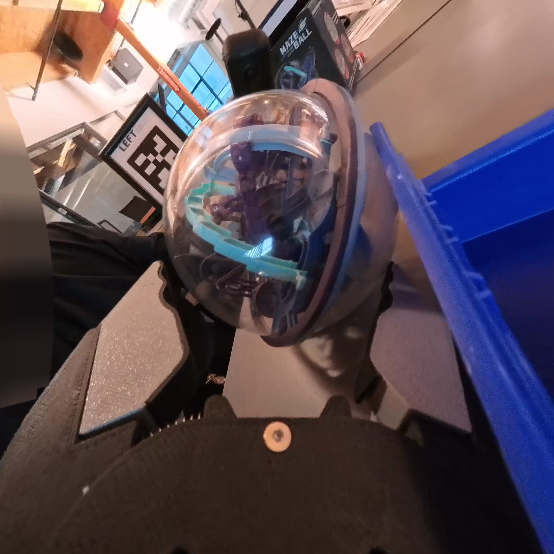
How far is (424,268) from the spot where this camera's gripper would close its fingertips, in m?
0.106

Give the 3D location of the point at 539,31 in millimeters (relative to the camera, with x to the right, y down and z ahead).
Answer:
(253, -236, 223)

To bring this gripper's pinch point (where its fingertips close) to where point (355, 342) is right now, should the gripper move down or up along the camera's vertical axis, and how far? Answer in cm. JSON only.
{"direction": "down", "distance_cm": 6.1}

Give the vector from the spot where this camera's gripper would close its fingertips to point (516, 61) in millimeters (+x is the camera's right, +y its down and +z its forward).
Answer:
(229, -191, 69)

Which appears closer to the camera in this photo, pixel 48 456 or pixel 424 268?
pixel 48 456

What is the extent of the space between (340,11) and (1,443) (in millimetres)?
1563

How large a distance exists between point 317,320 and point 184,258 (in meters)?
0.076

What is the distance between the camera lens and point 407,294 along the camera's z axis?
3.91 inches

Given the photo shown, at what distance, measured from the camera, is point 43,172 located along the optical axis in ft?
11.727

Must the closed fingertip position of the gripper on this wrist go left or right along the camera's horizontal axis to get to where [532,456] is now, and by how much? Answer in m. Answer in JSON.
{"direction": "right", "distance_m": 0.037}

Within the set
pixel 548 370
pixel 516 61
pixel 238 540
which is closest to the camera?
pixel 238 540

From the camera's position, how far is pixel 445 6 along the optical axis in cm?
42.2

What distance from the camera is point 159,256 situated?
49.3 centimetres

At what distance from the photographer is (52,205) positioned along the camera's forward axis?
3.628ft

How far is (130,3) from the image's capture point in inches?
148.50

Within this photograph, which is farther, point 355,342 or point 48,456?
point 355,342

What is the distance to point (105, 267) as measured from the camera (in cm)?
43.5

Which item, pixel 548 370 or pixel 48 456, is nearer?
pixel 48 456

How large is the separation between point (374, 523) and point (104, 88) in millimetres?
6972

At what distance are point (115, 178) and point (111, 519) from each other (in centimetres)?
532.4

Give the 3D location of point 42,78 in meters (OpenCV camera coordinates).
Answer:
(-3.755, -3.186, 3.727)

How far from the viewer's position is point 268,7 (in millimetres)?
4783

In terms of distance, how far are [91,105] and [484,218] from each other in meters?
6.306

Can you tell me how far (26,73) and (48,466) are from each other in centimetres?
592.2

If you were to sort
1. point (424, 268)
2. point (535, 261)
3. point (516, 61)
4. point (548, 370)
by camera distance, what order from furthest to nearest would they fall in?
point (516, 61), point (424, 268), point (535, 261), point (548, 370)

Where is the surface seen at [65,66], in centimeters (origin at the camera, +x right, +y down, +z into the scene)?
(-374.1, -372.5, 410.8)

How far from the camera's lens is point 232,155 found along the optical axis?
0.112 metres
